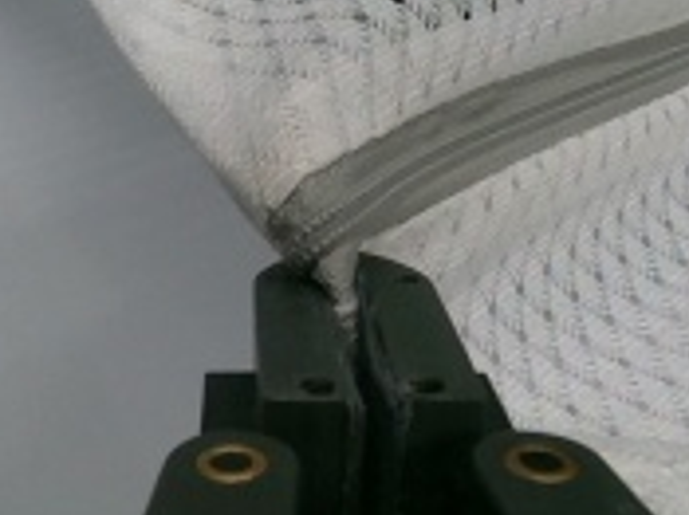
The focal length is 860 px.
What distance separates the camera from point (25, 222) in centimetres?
17.3

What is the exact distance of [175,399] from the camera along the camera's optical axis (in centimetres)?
15.8

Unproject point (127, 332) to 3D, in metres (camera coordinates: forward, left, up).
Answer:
(0.164, 0.043, -0.015)

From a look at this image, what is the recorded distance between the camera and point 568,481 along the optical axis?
0.07 meters

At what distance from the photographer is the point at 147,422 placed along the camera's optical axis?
15.4cm

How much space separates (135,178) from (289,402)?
123 mm

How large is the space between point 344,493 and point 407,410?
10 mm

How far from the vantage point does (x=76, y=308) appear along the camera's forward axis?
0.538 feet

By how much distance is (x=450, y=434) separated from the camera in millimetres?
78

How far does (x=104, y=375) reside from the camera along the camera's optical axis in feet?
0.52

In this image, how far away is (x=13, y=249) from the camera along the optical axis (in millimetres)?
168

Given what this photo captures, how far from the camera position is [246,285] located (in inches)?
7.11

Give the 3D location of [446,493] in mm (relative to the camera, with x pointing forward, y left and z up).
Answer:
(78, -9, -21)

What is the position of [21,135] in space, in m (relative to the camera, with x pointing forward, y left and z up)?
(0.188, 0.073, 0.028)
